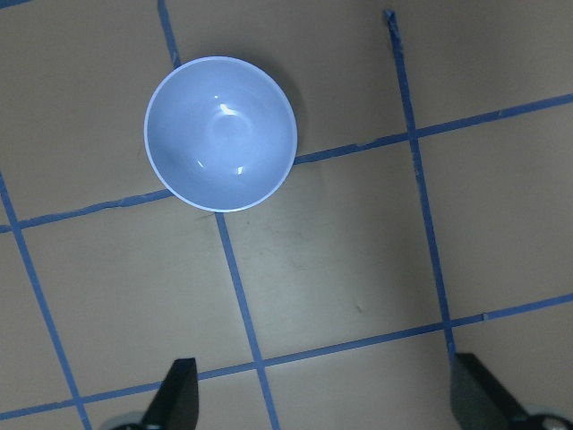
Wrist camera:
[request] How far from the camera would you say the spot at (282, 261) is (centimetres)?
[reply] Maybe 50.2 cm.
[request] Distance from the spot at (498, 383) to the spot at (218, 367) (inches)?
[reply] Looks like 17.9 in.
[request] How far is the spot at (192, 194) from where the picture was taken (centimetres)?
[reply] Estimated at 42.6 cm.
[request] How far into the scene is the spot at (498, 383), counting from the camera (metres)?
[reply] About 0.122 m from the camera.
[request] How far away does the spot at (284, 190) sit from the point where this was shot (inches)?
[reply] Its depth is about 19.2 in.
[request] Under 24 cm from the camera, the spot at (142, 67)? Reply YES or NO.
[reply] NO.
